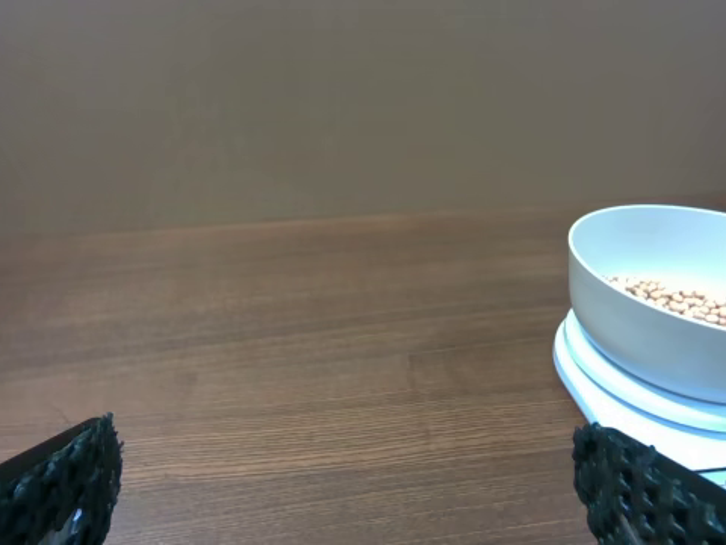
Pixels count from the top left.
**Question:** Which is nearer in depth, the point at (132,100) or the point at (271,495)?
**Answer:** The point at (271,495)

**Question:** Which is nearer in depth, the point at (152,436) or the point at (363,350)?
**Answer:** The point at (152,436)

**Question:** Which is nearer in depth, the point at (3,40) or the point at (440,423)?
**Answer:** The point at (440,423)

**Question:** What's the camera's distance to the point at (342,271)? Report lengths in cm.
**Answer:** 50.2 cm

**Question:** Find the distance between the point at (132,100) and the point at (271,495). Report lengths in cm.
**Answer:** 44.4 cm

